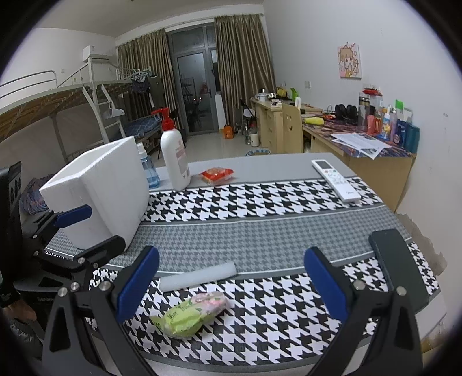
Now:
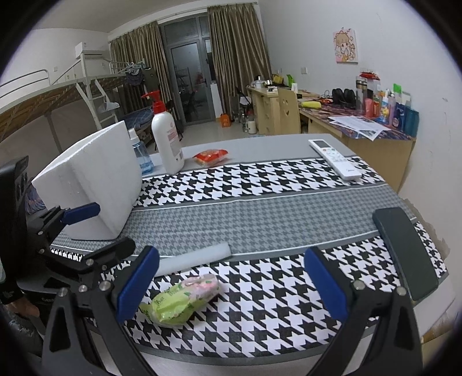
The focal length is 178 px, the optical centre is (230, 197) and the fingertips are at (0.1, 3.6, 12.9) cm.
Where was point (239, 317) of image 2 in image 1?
[244, 330]
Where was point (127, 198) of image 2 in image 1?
[135, 213]
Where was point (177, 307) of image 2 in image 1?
[189, 321]
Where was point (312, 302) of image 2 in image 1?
[309, 317]
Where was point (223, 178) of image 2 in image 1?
[228, 198]
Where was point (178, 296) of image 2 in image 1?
[190, 311]
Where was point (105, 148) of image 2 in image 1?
[116, 163]
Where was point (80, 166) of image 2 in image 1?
[92, 182]
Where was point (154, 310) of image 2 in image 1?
[168, 324]
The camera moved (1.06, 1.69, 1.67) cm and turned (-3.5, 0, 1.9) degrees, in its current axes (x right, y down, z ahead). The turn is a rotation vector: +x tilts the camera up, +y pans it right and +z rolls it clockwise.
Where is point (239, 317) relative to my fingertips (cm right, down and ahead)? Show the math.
Same point in image 1: (244, 330)
Lens distortion: too large to triangulate
Depth by eye ≈ 15.1 cm
Right of the camera ≈ 0.9 cm
Down from the camera ≈ 12.2 cm
Offset = (right, down, depth) - fingertips = (0.9, 12.2, 15.1) - (0.1, 3.6, 12.9) = (0.8, 8.6, 2.2) cm
If I closed now, would that point be between the fingertips? no
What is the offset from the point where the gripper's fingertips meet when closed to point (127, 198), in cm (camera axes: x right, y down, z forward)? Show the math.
Same point in image 1: (135, 213)
Lens distortion: too large to triangulate
Depth by eye ≈ 30.3 cm
Right of the camera ≈ -20.2 cm
Down from the camera ≈ 0.2 cm
Offset = (right, down, depth) - fingertips = (-20.2, 0.2, 30.3) - (0.1, 3.6, 12.9) = (-20.3, -3.4, 17.4) cm
If I closed now, would that point be between the fingertips? no
